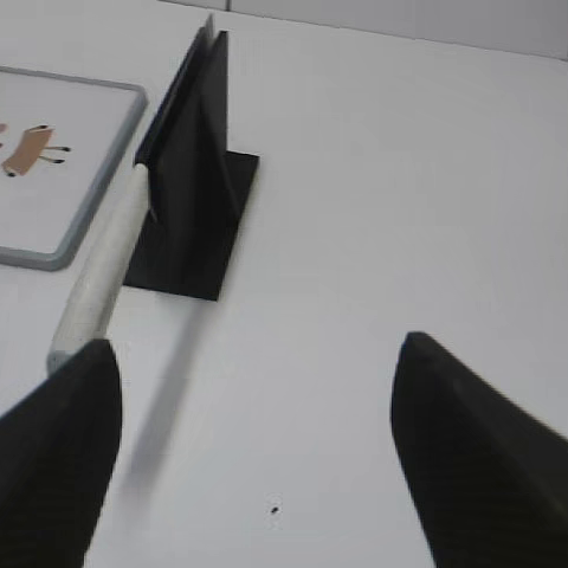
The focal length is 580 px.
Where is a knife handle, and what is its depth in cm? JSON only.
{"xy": [101, 278], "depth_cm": 27.1}
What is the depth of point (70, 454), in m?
0.091
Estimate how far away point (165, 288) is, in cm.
41.4
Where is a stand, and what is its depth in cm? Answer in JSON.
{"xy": [187, 178], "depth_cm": 38.1}
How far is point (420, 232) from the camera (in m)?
0.462
